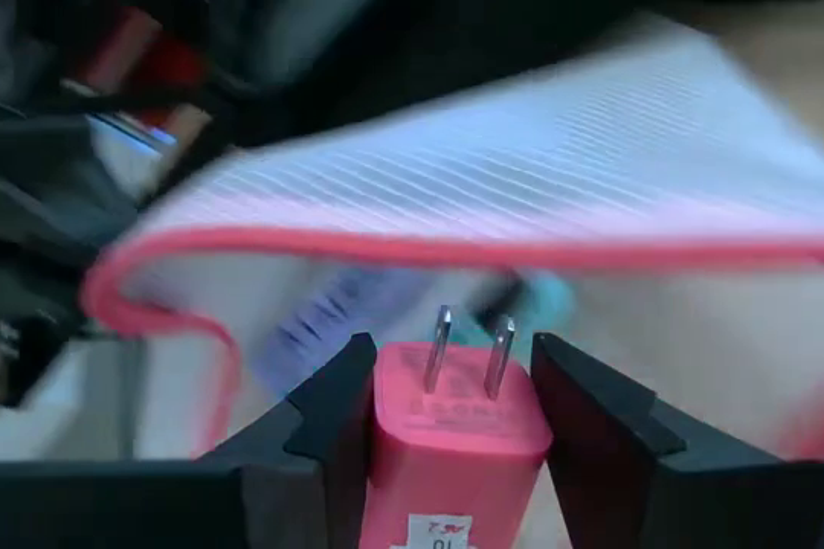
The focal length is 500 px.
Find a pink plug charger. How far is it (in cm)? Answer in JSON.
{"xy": [463, 436], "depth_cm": 7.7}
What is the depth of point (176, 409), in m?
0.395
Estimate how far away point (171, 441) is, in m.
0.382
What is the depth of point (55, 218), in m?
0.155
